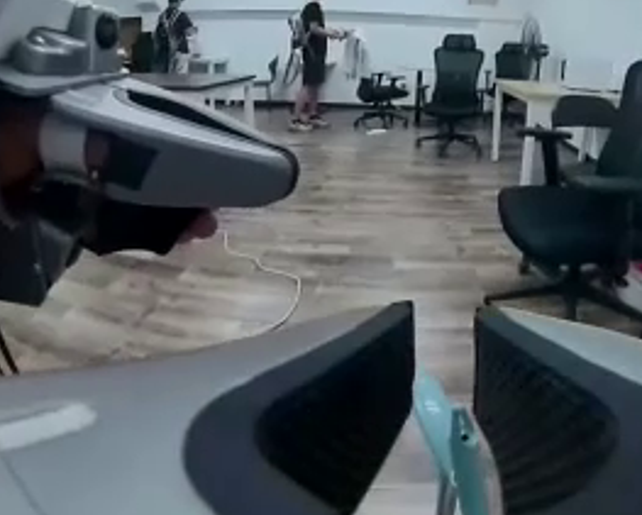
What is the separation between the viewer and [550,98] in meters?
1.775

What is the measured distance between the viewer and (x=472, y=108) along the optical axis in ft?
9.718

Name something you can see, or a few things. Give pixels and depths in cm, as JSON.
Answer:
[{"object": "teal handle", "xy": [438, 425], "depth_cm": 31.1}]

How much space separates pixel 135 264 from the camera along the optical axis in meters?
1.849

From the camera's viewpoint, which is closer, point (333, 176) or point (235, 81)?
point (235, 81)

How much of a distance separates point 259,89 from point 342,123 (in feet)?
5.569

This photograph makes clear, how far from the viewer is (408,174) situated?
8.944ft

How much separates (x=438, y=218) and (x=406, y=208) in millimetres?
233

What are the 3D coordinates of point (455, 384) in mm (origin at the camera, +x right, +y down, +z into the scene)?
(395, 417, 1143)

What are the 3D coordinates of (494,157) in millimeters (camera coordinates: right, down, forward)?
(1459, -810, 2826)

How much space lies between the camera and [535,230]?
3.246ft

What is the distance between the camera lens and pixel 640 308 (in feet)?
3.714

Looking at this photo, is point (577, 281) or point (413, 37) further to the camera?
point (413, 37)

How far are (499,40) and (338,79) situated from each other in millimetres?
2348

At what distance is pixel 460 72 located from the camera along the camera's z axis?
117.01 inches

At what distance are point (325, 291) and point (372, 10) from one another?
4247mm

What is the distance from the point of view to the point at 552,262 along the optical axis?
93.8cm

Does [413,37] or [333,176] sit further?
[413,37]
